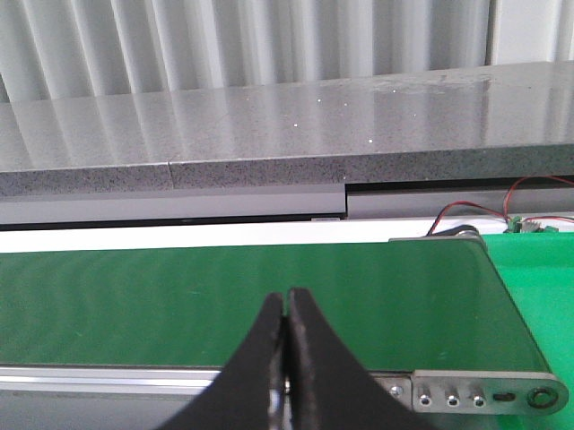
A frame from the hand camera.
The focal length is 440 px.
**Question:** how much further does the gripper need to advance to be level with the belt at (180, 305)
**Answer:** 0.187 meters

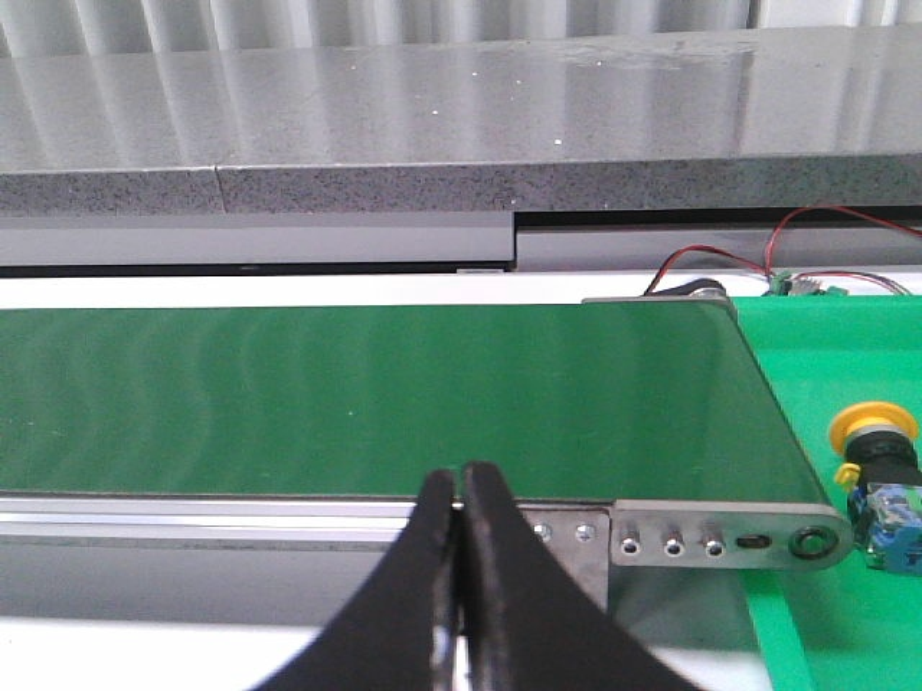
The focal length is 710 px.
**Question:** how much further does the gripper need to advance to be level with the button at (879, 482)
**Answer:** 0.169 meters

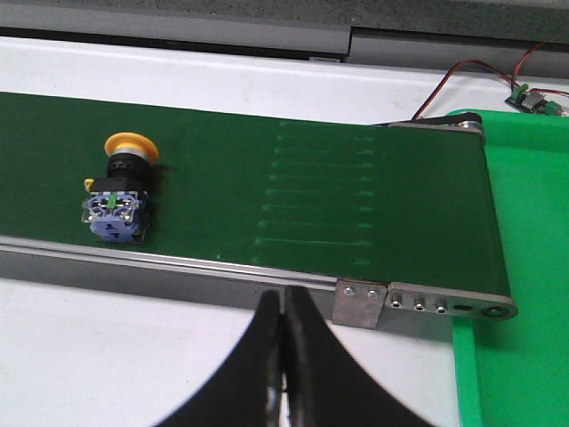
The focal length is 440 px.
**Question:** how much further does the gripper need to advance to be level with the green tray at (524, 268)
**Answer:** 0.222 meters

